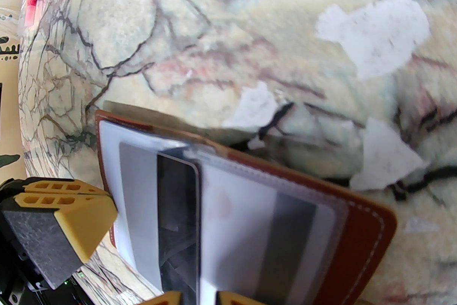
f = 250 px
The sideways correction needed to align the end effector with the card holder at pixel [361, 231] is 0.042 meters right.
